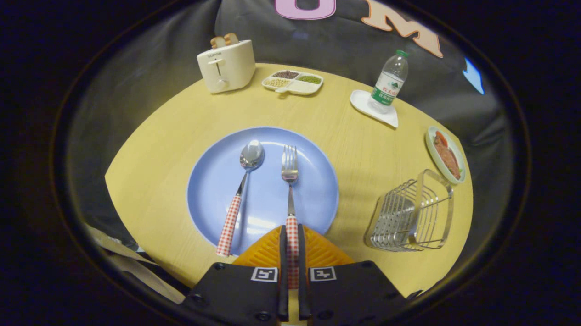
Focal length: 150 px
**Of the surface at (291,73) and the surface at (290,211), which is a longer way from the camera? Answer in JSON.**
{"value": "surface at (291,73)"}

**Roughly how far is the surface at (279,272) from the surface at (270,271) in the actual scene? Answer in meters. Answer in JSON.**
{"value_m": 0.007}

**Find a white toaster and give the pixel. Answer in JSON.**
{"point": [226, 65]}

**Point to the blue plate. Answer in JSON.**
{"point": [314, 190]}

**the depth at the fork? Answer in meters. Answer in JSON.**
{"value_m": 0.198}

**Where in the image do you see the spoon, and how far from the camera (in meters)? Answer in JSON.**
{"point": [240, 190], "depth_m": 0.189}

